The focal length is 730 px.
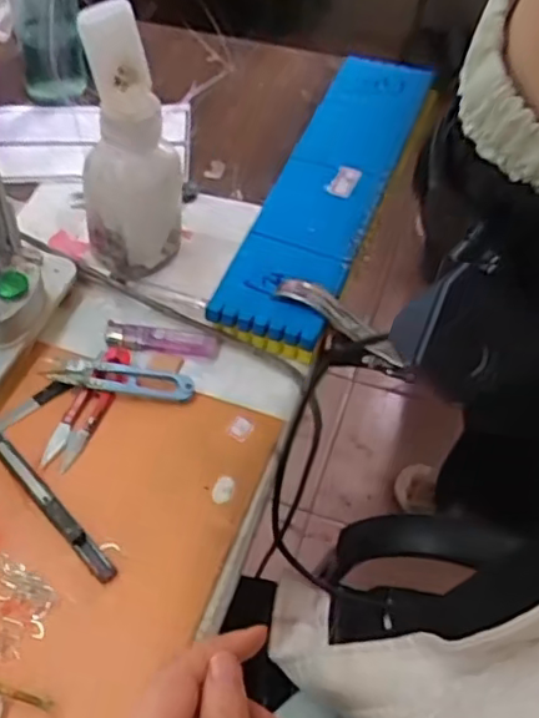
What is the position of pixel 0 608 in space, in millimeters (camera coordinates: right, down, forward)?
(-150, 139, 372)

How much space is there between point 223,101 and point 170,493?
1.399 ft

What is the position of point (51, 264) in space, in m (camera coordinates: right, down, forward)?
(-0.164, -0.067, 0.534)

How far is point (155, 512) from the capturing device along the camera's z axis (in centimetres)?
42.3

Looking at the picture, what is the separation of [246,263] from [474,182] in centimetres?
33.8

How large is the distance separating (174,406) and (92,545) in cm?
11.5

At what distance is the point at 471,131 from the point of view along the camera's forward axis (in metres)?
0.205

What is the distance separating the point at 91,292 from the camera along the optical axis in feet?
1.791

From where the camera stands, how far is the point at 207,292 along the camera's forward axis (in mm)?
564

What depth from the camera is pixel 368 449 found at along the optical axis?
50.61 inches

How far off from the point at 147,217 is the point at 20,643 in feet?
1.010

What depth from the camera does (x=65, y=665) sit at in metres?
0.353

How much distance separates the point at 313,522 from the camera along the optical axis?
1.205 m

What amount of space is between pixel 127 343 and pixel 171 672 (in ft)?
0.917

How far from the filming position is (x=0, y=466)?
17.10 inches

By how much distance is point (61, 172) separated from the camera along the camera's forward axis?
2.092ft

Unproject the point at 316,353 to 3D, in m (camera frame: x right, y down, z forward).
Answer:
(0.028, 0.000, 0.515)
